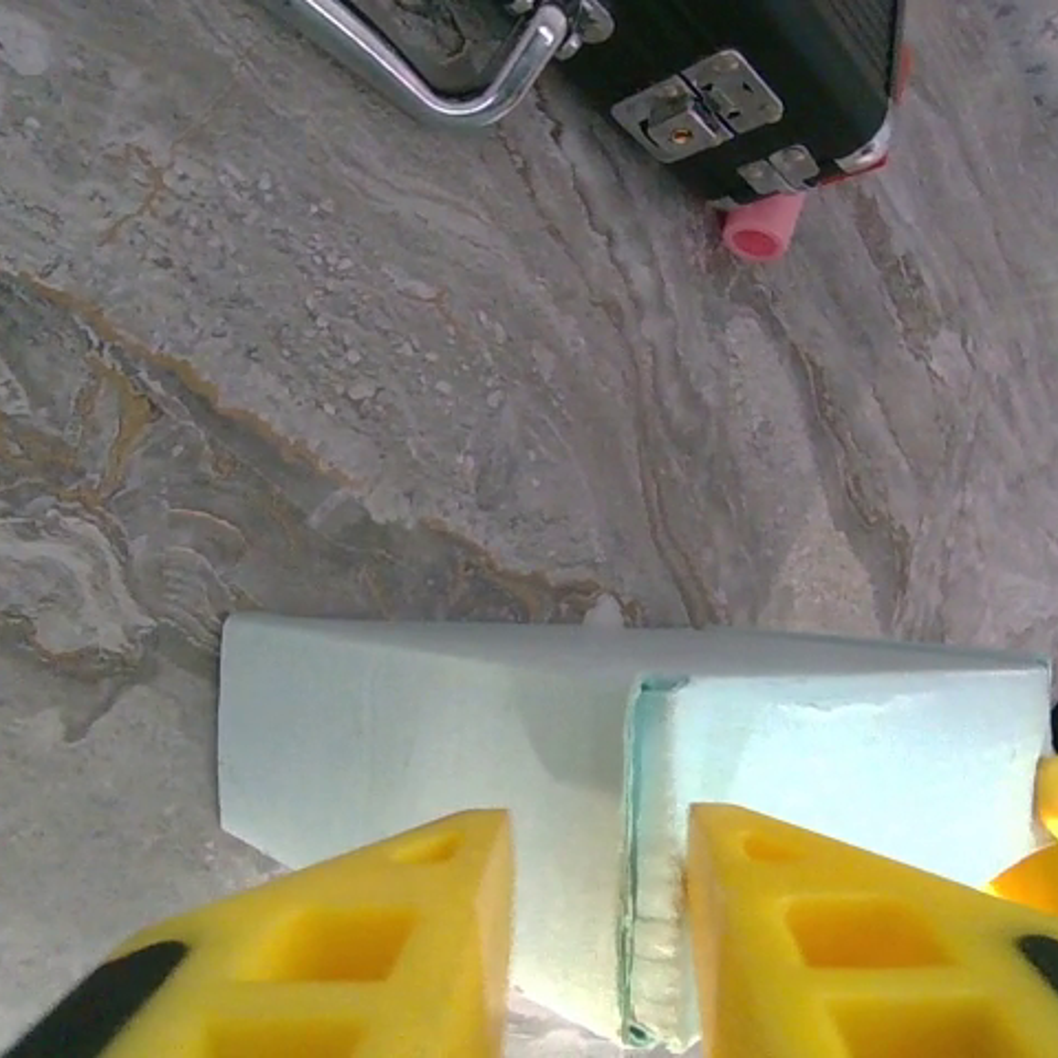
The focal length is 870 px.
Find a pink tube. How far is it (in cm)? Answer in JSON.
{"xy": [759, 230], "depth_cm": 28.0}
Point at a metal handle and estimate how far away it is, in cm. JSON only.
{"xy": [406, 89], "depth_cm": 19.0}
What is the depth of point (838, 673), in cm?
12.6
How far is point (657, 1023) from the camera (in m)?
0.09
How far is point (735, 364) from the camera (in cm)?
29.6
